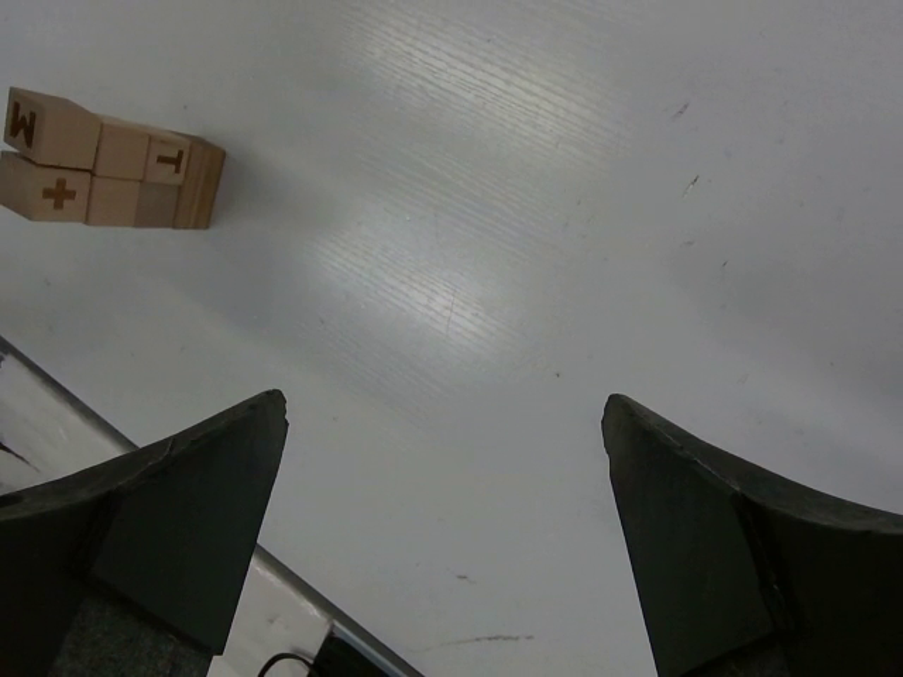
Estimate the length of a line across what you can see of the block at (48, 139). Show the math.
Actual size: about 3.6 cm
Endpoints: (43, 163), (58, 97)
Size in the image = sqrt((58 - 43)^2 + (163 - 97)^2) = 68 px
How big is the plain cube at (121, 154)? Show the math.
Actual size: about 3.2 cm
Endpoints: (118, 177), (126, 121)
Size in the image = sqrt((126 - 118)^2 + (177 - 121)^2) = 57 px
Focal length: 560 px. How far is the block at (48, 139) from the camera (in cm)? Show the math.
Depth = focal length * actual size / size in the image = 560 * 3.6 / 68 = 29.6 cm
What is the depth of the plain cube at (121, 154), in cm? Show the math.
Depth = focal length * actual size / size in the image = 560 * 3.2 / 57 = 31.4 cm
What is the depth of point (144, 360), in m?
0.45
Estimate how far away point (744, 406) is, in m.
0.28
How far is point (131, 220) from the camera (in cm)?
34.2
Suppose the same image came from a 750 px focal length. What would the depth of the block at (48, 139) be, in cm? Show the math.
Depth = focal length * actual size / size in the image = 750 * 3.6 / 68 = 39.7 cm
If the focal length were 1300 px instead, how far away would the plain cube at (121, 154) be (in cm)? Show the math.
Depth = focal length * actual size / size in the image = 1300 * 3.2 / 57 = 73.0 cm
